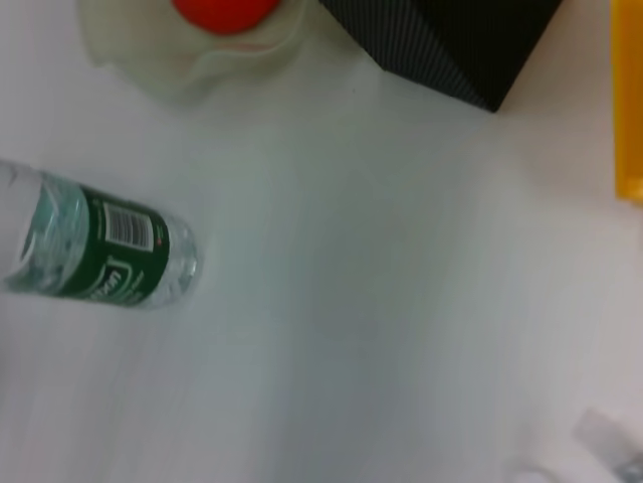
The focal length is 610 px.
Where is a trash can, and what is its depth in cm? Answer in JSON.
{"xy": [627, 102], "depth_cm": 17.0}
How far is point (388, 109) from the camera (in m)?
0.32
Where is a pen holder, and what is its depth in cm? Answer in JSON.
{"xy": [452, 45], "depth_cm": 23.3}
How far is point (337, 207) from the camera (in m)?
0.32
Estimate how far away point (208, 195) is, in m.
0.37
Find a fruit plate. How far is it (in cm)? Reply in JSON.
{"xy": [192, 60], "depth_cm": 37.8}
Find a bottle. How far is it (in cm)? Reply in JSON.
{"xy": [105, 252], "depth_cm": 30.0}
